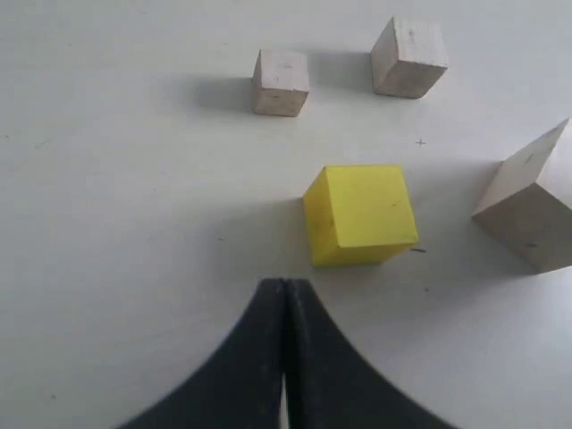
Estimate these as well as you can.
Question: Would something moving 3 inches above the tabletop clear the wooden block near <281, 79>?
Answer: Yes.

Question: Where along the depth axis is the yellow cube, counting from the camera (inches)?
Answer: It's roughly 11.8 inches from the lens.

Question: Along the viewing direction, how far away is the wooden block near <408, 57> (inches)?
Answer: About 14.9 inches from the camera.

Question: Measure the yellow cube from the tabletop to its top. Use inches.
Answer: Its top is 2.4 inches up.

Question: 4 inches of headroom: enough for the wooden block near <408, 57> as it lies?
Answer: Yes.

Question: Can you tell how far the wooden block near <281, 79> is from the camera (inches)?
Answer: About 14.0 inches.

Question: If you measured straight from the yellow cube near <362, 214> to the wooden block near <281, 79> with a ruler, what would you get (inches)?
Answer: Straight line: 5.2 inches.

